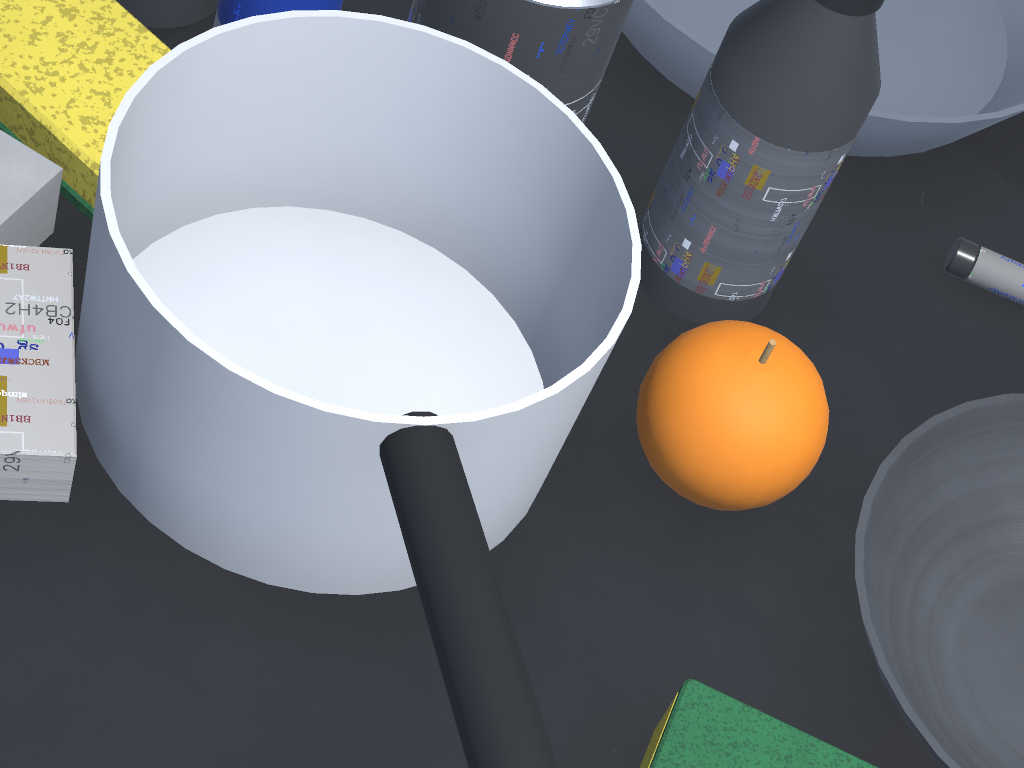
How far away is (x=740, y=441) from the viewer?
72.4cm

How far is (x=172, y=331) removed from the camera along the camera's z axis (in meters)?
0.634

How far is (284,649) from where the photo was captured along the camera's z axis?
2.257 feet

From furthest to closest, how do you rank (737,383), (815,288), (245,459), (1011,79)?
(1011,79)
(815,288)
(737,383)
(245,459)

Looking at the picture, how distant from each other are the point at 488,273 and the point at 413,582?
0.133 metres

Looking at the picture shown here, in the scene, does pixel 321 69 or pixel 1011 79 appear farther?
pixel 1011 79

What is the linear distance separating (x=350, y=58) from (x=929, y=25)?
321 mm

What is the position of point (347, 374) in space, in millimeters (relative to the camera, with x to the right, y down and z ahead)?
(-56, -3, 756)

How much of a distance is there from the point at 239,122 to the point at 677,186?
15.7 centimetres

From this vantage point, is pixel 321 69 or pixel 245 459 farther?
pixel 321 69

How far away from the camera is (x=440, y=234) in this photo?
31.38 inches

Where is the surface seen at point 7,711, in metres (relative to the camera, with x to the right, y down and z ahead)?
(-0.148, 0.096, 0.651)

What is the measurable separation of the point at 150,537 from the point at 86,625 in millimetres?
39

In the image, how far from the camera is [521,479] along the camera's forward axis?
27.38 inches

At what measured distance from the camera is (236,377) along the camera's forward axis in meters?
0.629

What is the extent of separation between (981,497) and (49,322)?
0.327 meters

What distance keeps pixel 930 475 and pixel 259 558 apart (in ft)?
0.777

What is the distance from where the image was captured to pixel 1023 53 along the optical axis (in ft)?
3.121

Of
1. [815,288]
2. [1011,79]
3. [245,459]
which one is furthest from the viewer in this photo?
[1011,79]

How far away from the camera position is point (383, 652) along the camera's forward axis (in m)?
0.697

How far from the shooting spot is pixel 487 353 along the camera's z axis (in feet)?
2.554

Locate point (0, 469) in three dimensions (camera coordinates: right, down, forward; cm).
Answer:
(-15.7, 2.6, 68.1)

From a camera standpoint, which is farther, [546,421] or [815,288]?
[815,288]
